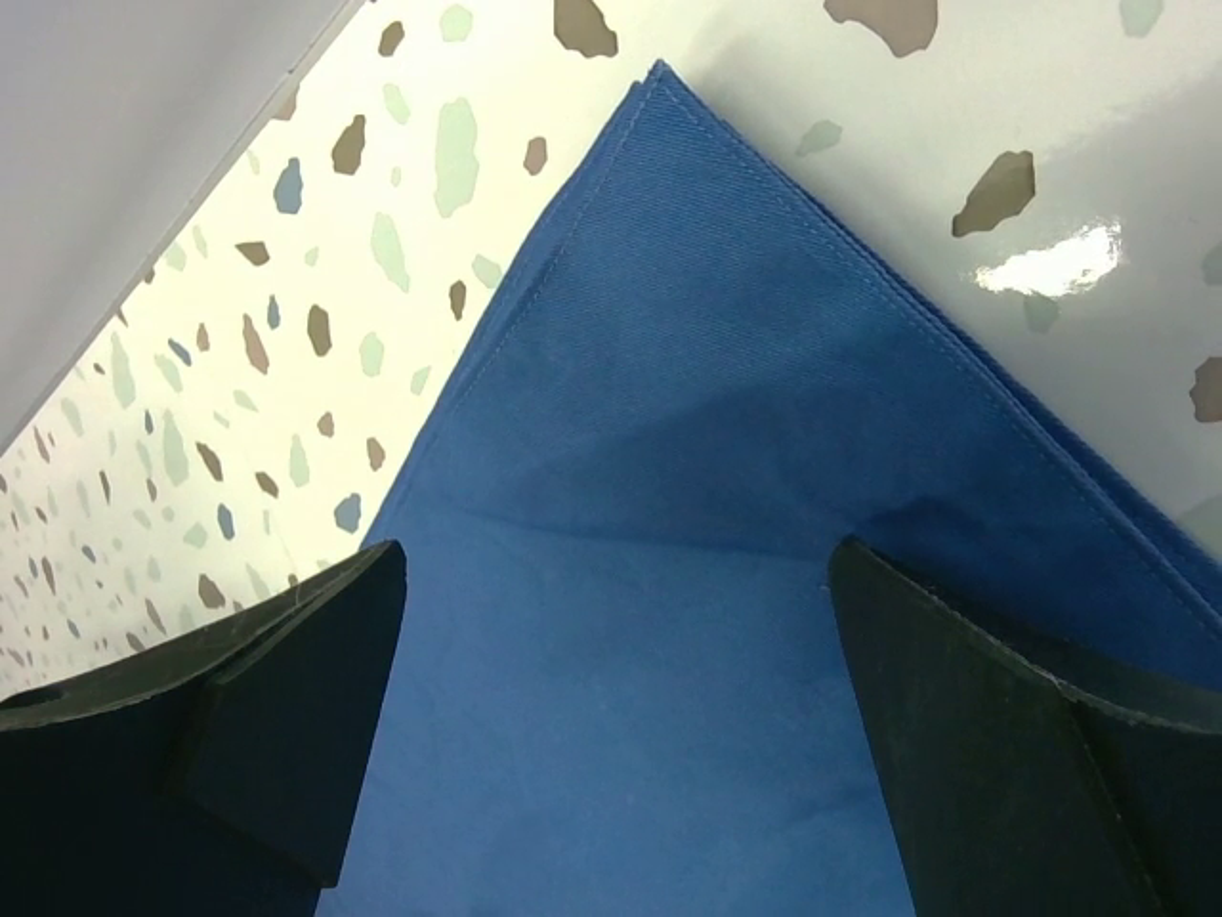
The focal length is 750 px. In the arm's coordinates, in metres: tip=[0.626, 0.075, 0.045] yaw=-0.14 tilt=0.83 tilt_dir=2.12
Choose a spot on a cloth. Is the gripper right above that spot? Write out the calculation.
Cloth: at (697, 392)
Where the gripper would land: (677, 528)
Gap right in the image ≈ 0.006 m
Gap up in the image ≈ 0.031 m
Image right, in the arm's axes = (cos(yaw), sin(yaw)) = (cos(-0.14), sin(-0.14)) = (0.990, -0.140)
Image up, in the arm's axes = (-sin(yaw), cos(yaw)) = (0.140, 0.990)
Move = gap right × image right + gap up × image up = 0.006 × (0.990, -0.140) + 0.031 × (0.140, 0.990) = (0.010, 0.030) m
Target = tip + move = (0.626, 0.075) + (0.010, 0.030) = (0.636, 0.105) m
Distance to move = √(0.010² + 0.030²) = 0.032 m
Lined up (within 0.02 m)? 0.032 ≥ 0.02, so no
